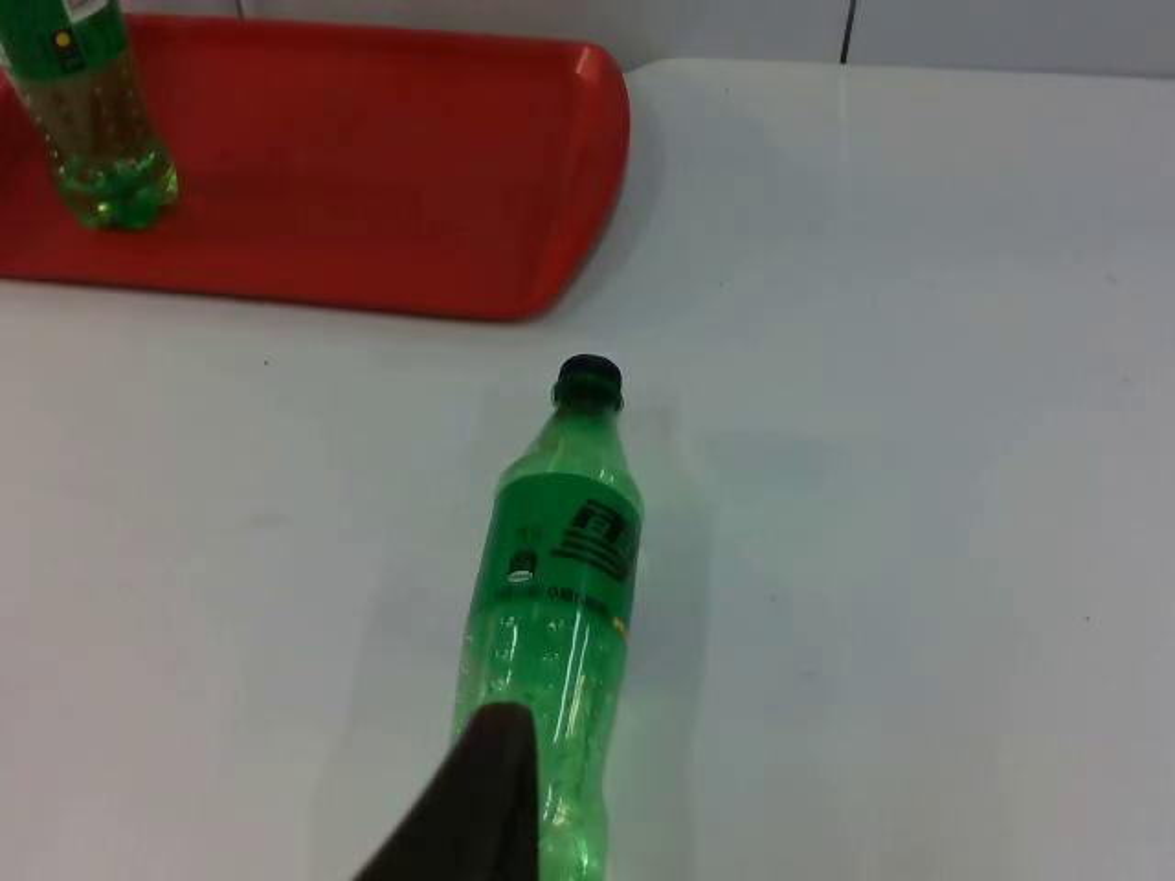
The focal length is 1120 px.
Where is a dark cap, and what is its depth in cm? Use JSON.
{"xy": [584, 375], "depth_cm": 48.5}
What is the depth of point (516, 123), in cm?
68.1
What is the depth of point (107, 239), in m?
0.612
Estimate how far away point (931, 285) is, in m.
0.586
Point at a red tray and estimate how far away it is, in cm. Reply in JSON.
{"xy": [380, 169], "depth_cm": 65.2}
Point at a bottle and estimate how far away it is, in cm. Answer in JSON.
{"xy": [553, 597], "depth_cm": 39.3}
